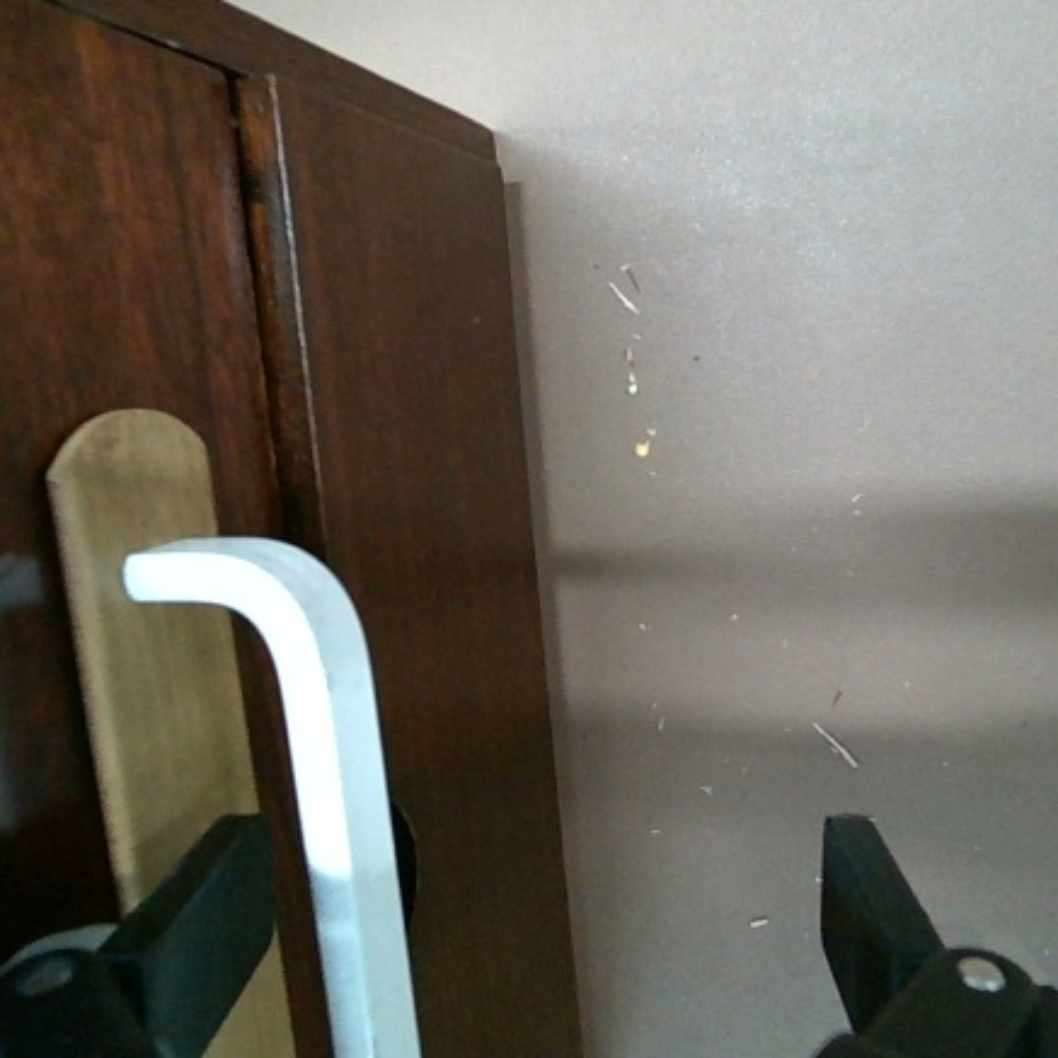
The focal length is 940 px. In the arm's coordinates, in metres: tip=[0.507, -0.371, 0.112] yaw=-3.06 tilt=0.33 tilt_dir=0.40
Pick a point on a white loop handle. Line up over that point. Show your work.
White loop handle: pixel (320, 744)
Where the gripper would land: (697, 622)
Gap right in the picture ~ -0.019 m
Gap up in the picture ~ 0.033 m (measured parallel to the ground, though from here the point appears below the landing spot)
Picture right, in the arm's axes = (cos(yaw), sin(yaw)) = (cos(-3.06), sin(-3.06)) = (-0.997, -0.082)
Picture up, in the arm's axes = (-sin(yaw), cos(yaw)) = (0.082, -0.997)
Move = gap right * picture right + gap up * picture up = -0.019 * (-0.997, -0.082) + 0.033 * (0.082, -0.997) = (0.022, -0.031) m
New position = tip + move = (0.507, -0.371) + (0.022, -0.031) = (0.529, -0.402) m
Distance to move = sqrt(0.022**2 + (-0.031)**2) = 0.038 m
Lined up already (within 0.02 m)? 0.038 >= 0.02, so no
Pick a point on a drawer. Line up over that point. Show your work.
Drawer: pixel (93, 502)
Where the gripper would land: (697, 622)
Gap right in the picture ~ -0.052 m
Gap up in the picture ~ 0.066 m
Picture right, in the arm's axes = (cos(yaw), sin(yaw)) = (cos(-3.06), sin(-3.06)) = (-0.997, -0.082)
Picture up, in the arm's axes = (-sin(yaw), cos(yaw)) = (0.082, -0.997)
Move = gap right * picture right + gap up * picture up = -0.052 * (-0.997, -0.082) + 0.066 * (0.082, -0.997) = (0.057, -0.062) m
New position = tip + move = (0.507, -0.371) + (0.057, -0.062) = (0.564, -0.433) m
Distance to move = sqrt(0.057**2 + (-0.062)**2) = 0.084 m
Lined up already (within 0.02 m)? 0.084 >= 0.02, so no
